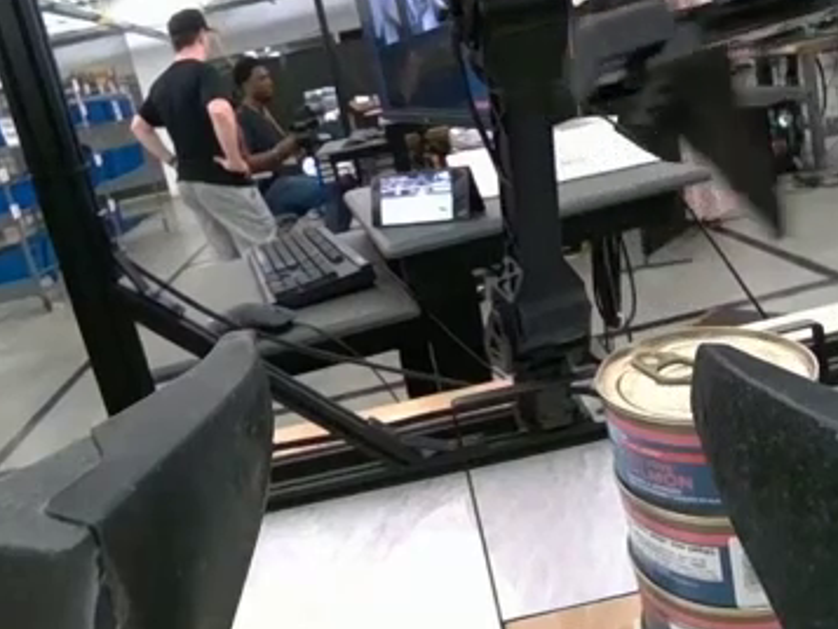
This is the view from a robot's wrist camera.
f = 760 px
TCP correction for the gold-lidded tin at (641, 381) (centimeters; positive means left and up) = -8, -11
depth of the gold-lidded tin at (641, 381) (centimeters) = 31
